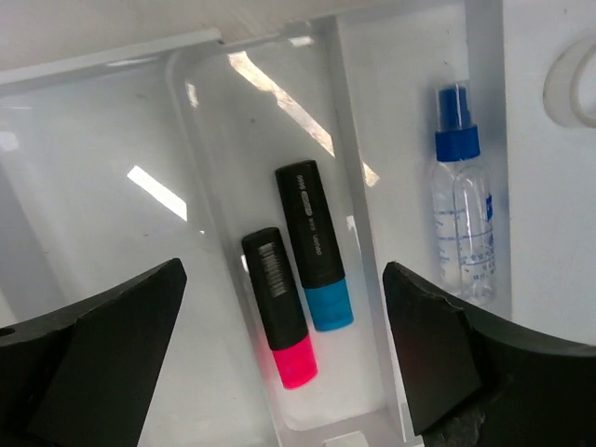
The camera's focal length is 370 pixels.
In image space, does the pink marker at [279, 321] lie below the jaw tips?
yes
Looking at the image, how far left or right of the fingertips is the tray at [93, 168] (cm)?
10.6 left
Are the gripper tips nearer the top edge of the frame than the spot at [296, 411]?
yes
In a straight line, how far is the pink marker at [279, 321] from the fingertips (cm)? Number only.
7.9
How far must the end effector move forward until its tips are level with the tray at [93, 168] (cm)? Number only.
6.9
